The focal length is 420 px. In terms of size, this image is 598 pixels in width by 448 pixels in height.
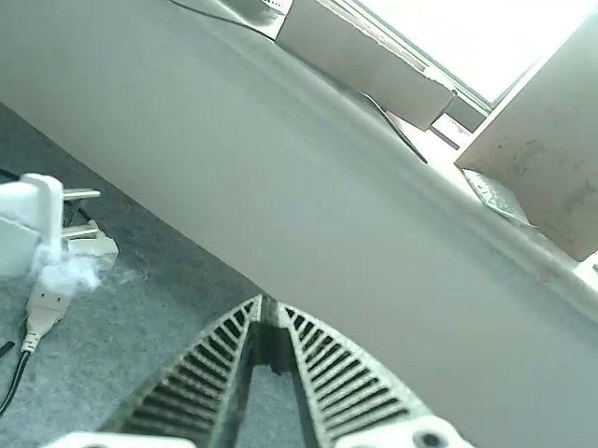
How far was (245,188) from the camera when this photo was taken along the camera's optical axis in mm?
509

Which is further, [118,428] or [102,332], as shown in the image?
[102,332]

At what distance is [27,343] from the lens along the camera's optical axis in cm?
34.3

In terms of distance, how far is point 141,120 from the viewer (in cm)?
49.4

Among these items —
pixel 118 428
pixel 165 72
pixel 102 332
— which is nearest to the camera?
pixel 118 428

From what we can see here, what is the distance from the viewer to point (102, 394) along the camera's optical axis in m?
0.35

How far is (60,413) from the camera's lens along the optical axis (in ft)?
1.04

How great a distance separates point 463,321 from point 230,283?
11.53 inches

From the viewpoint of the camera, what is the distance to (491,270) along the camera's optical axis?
19.06 inches

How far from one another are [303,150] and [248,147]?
65 mm

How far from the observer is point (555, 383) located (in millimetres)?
530

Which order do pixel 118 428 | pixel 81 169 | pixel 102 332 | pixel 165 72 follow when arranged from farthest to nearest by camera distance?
pixel 81 169, pixel 165 72, pixel 102 332, pixel 118 428

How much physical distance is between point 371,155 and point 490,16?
0.34 metres

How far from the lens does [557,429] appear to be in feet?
1.83

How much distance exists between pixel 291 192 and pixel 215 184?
9.4 cm

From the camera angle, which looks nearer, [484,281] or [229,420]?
[229,420]

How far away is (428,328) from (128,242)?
1.242 feet

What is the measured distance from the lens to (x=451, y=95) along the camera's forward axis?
0.42 meters

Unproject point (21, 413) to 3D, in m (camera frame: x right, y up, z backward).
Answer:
(-0.209, -0.138, -0.304)

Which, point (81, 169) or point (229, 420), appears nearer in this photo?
point (229, 420)

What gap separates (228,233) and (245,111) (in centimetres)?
15.8

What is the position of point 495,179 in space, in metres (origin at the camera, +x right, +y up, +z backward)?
(0.192, 0.046, -0.439)

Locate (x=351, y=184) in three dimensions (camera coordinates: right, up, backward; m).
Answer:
(0.047, 0.045, -0.477)
